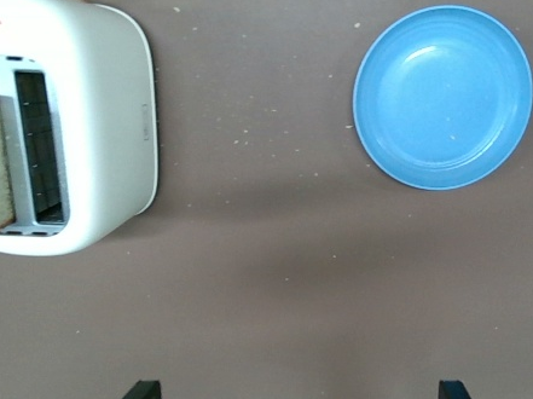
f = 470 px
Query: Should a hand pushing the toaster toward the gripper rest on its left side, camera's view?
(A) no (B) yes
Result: (B) yes
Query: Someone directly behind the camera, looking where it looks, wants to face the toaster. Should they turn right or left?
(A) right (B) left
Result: (B) left
